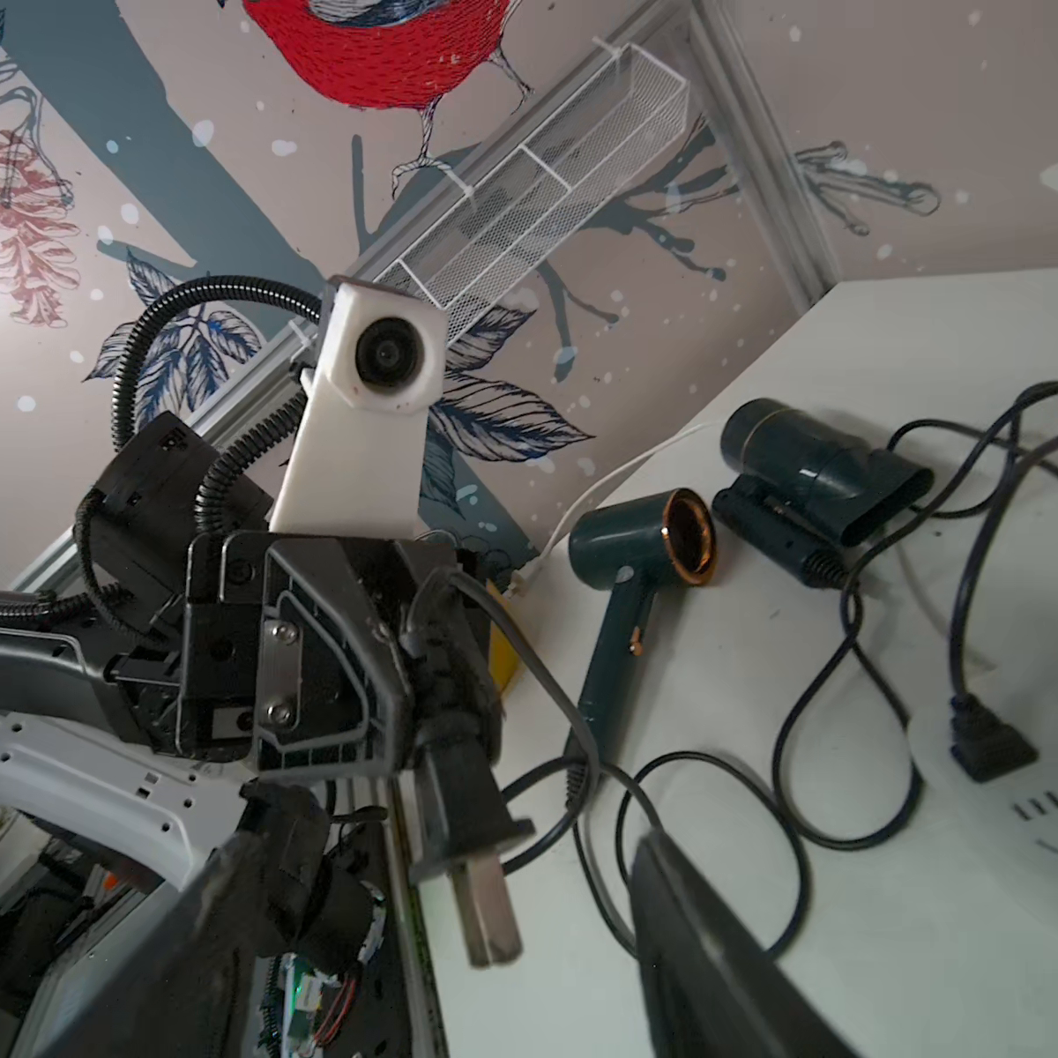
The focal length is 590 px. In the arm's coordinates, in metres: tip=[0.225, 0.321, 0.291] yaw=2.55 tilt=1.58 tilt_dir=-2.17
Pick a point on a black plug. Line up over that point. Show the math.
Black plug: pixel (459, 796)
Going straight down, the gripper lands at: (479, 890)
Gap right in the picture ≈ 0.001 m
Gap up in the picture ≈ 0.013 m
Picture right, in the arm's axes = (cos(yaw), sin(yaw)) = (cos(2.55), sin(2.55)) = (-0.830, 0.558)
Picture up, in the arm's axes = (-sin(yaw), cos(yaw)) = (-0.558, -0.830)
Move = gap right × picture right + gap up × picture up = 0.001 × (-0.830, 0.558) + 0.013 × (-0.558, -0.830) = (-0.008, -0.010) m
Goal = tip + move = (0.225, 0.321) + (-0.008, -0.010) = (0.217, 0.311) m
Distance to move = √((-0.008)² + (-0.010)²) = 0.013 m
Lined up before the move (within 0.02 m)? 0.013 < 0.02, so yes
